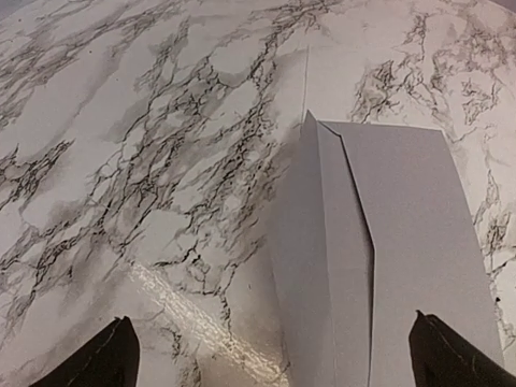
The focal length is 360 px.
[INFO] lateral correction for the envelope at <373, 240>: Right
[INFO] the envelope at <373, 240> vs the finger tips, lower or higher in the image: Higher
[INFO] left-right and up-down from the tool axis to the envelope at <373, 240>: Right by 6.5 centimetres / down by 5.7 centimetres
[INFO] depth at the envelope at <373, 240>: 22.4 centimetres
